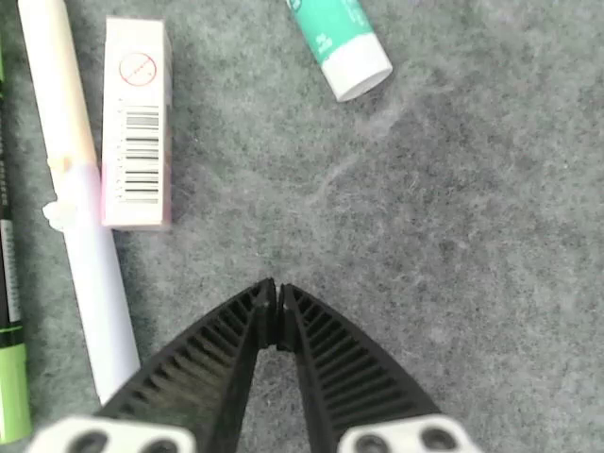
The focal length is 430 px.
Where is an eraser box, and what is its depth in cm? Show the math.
Pixel: (138, 122)
Endpoints: (136, 19), (136, 227)
Size in the image = 227 - 19 = 208 px
Actual size ≈ 6.8 cm
Distance = focal length × actual size / size in the image = 430 × 6.8 / 208 = 14.1 cm
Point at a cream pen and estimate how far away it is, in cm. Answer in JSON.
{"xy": [76, 197], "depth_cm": 13.3}
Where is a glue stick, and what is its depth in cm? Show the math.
Pixel: (341, 39)
Endpoints: (313, 53), (369, 24)
Size in the image = √((369 - 313)² + (53 - 24)²) = 63 px
Actual size ≈ 2.1 cm
Distance = focal length × actual size / size in the image = 430 × 2.1 / 63 = 14.3 cm
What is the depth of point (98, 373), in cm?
13.2
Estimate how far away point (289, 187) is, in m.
0.16
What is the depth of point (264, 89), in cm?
15.8
